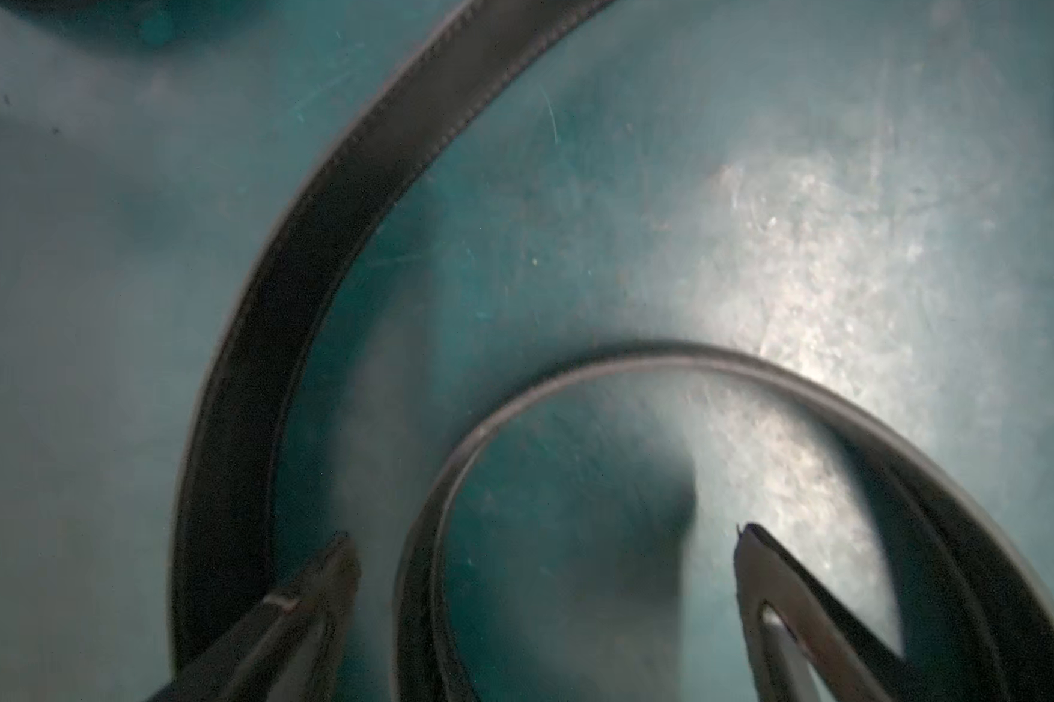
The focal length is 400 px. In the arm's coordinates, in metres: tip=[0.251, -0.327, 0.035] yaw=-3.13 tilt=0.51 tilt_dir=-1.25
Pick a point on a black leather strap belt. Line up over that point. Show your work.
Black leather strap belt: at (1012, 640)
Where the gripper would land: (548, 516)
Gap right in the picture ≈ 0.113 m
Gap up in the picture ≈ -0.017 m
Picture right, in the arm's axes = (cos(yaw), sin(yaw)) = (cos(-3.13), sin(-3.13)) = (-1.000, -0.012)
Picture up, in the arm's axes = (-sin(yaw), cos(yaw)) = (0.012, -1.000)
Move = gap right × picture right + gap up × picture up = 0.113 × (-1.000, -0.012) + (-0.017) × (0.012, -1.000) = (-0.113, 0.016) m
Target = tip + move = (0.251, -0.327) + (-0.113, 0.016) = (0.138, -0.311) m
Length of the move = √((-0.113)² + 0.016²) = 0.114 m
Already lined up (within 0.02 m)? 0.114 ≥ 0.02, so no
